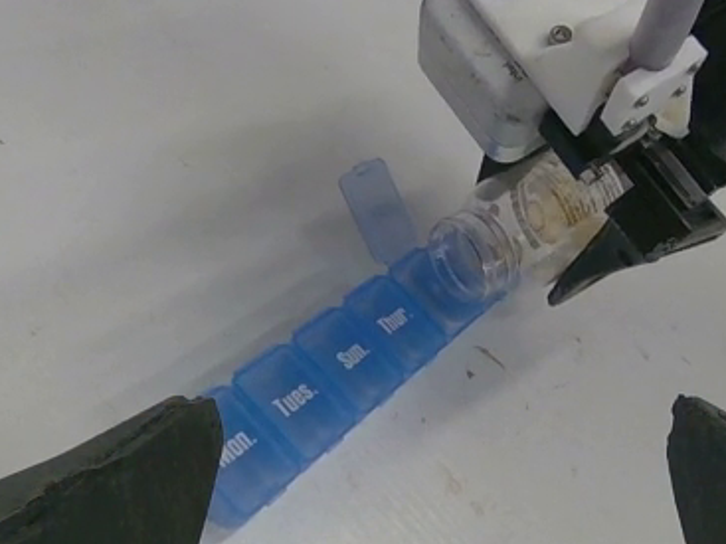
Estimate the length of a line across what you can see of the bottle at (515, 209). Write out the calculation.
Physical span ≈ 4.8 cm
Opposite edges: (488, 179), (567, 266)
Span in pixels = √((567 − 488)² + (266 − 179)²) = 118 px
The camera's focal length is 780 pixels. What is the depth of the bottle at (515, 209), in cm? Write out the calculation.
Distance = focal length × physical span / span in pixels = 780 × 4.8 / 118 = 31.7 cm
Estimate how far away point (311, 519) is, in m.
0.26
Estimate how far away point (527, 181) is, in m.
0.31
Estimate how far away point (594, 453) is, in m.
0.34
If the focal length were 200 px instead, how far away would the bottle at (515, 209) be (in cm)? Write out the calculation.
Distance = focal length × physical span / span in pixels = 200 × 4.8 / 118 = 8.1 cm
